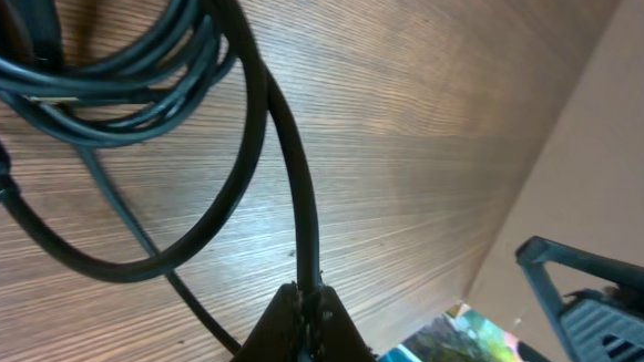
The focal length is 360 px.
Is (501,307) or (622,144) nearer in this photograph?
(622,144)

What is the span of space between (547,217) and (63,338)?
0.778 metres

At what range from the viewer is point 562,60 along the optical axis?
54.6 cm

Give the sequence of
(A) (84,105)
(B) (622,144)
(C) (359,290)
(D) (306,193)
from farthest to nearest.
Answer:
(B) (622,144), (C) (359,290), (A) (84,105), (D) (306,193)

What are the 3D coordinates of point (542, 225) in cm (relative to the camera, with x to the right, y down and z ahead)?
(43.3, 8.7, 71.8)

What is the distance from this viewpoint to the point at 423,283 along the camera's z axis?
22.88 inches

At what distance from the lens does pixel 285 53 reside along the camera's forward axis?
8.30 inches

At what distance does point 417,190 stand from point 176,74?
0.309 meters

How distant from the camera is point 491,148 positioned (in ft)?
1.684

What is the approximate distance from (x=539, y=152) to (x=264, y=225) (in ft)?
2.087

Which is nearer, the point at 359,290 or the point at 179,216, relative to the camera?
the point at 179,216

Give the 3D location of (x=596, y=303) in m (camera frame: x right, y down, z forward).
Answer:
(0.102, 0.046, 0.136)

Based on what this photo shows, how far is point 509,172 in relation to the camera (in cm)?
62.0

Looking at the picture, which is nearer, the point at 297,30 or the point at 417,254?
the point at 297,30

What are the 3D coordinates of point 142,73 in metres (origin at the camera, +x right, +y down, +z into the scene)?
(-0.077, -0.046, 0.150)

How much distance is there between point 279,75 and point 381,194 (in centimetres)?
18.6

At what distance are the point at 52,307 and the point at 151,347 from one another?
8.1cm

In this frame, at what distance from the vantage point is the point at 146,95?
0.512ft

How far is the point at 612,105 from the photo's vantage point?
628 mm

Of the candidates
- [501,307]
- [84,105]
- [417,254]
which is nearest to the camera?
[84,105]

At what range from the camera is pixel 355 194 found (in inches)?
13.00

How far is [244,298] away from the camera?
0.288m

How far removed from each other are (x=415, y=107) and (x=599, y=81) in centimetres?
51.6
